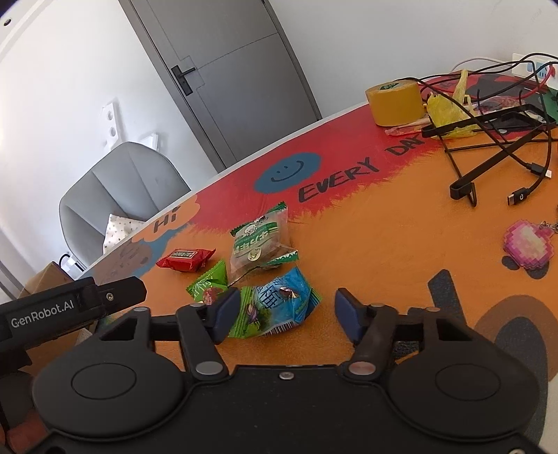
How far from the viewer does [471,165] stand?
19.3cm

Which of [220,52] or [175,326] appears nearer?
[175,326]

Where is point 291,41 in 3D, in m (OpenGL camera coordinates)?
(0.028, 1.231, -1.371)

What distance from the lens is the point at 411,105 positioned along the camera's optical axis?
0.914 feet

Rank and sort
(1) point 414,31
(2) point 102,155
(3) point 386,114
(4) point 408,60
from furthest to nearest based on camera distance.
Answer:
1. (2) point 102,155
2. (4) point 408,60
3. (1) point 414,31
4. (3) point 386,114

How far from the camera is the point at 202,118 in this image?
5.058ft

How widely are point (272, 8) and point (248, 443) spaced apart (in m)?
1.913

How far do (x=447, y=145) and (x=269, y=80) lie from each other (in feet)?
5.292

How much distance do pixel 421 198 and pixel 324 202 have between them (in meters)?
0.090

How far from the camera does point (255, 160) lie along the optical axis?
0.405 m

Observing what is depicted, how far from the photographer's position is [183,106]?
1.460 m

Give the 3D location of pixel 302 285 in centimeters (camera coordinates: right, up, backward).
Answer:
(0.8, -2.9, -13.5)

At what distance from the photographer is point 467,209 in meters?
0.164

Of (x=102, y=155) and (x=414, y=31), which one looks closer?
(x=414, y=31)

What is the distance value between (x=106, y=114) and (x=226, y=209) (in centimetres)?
163.9

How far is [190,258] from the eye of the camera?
0.780 feet

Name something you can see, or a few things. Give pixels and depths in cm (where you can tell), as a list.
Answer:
- blue-green packet (279, 304): 13.1 cm
- pink keychain (528, 246)
- green packet (209, 283): 18.6 cm

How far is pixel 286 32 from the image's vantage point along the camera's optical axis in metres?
1.330
